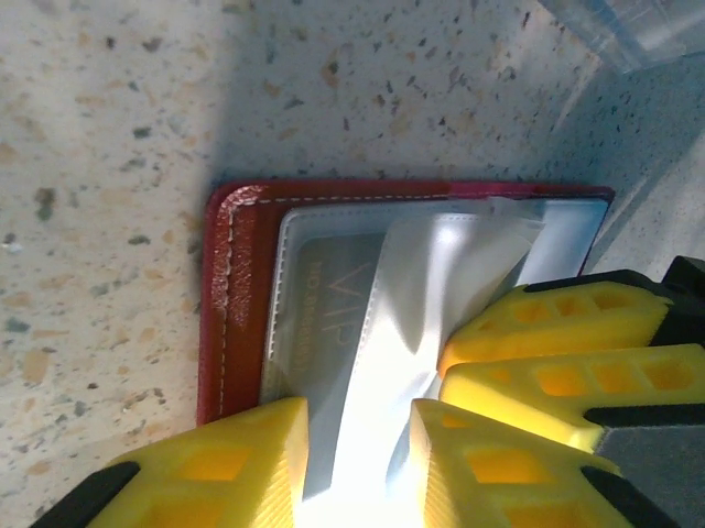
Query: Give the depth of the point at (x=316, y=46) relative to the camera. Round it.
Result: 0.07 m.
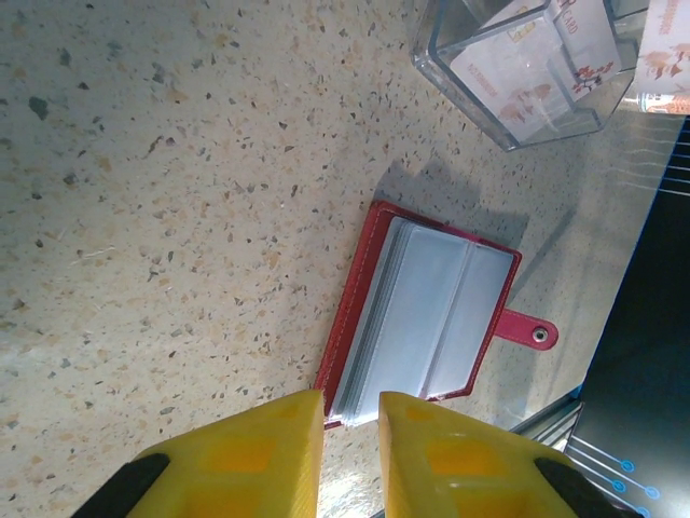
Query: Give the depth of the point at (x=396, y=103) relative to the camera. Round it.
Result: 0.16 m.
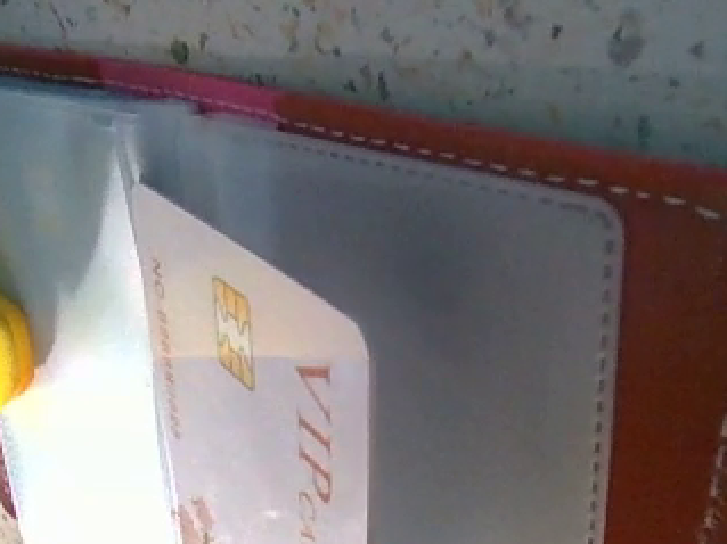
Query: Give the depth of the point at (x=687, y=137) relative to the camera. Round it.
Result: 0.08 m.
